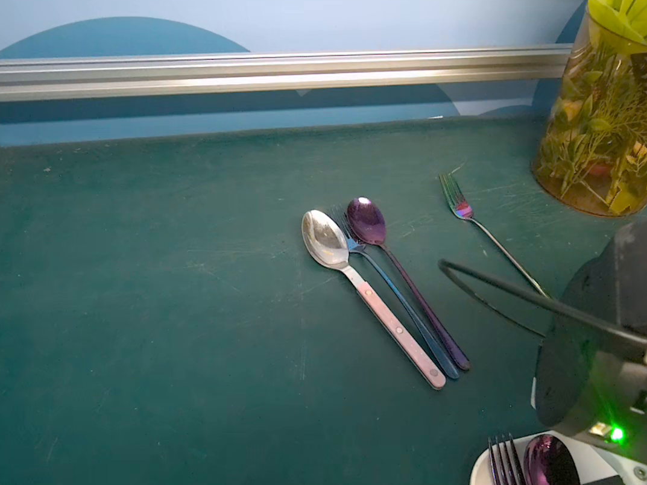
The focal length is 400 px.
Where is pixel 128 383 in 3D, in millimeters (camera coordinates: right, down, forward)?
(-150, 104, 318)

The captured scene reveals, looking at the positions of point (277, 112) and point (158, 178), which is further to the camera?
point (277, 112)

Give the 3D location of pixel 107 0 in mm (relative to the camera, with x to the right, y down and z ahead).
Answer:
(-227, -239, 485)

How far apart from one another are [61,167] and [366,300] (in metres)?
0.394

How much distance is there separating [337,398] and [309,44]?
1.348 ft

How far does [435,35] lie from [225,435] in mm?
504

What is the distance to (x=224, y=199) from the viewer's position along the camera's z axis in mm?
468

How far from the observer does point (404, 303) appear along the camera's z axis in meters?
0.354

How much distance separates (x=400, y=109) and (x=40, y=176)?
44.6 cm

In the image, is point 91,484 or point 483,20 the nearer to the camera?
point 91,484

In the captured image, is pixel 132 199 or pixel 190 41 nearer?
pixel 132 199

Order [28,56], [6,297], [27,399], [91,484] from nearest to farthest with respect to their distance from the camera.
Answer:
[91,484] → [27,399] → [6,297] → [28,56]

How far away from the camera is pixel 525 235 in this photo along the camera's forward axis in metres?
0.426

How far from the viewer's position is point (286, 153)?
525 millimetres

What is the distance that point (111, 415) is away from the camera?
0.989 feet

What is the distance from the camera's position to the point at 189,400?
0.307 m

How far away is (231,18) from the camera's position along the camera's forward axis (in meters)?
0.508

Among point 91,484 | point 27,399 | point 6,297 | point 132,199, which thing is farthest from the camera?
point 132,199

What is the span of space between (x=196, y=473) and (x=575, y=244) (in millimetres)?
414

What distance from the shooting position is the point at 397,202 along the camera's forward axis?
1.515 ft

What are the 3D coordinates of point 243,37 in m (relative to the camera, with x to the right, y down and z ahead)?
(-0.092, -0.225, 0.521)

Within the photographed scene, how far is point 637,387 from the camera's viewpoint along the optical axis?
0.346 ft

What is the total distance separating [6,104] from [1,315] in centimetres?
26.3
